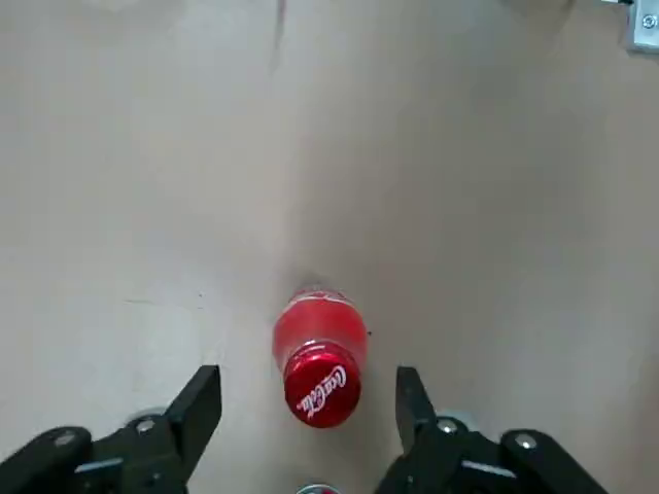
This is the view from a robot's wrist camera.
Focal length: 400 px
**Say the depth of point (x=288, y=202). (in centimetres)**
32.2 cm

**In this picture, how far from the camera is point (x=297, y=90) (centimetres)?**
32.3 cm

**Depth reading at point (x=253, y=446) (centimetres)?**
31.8 cm

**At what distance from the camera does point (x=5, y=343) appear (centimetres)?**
31.3 cm

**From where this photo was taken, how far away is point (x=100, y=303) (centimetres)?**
31.6 cm

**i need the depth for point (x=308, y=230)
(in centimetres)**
32.2 cm

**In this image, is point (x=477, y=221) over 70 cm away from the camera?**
no

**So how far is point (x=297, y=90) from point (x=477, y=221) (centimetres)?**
18.2 cm

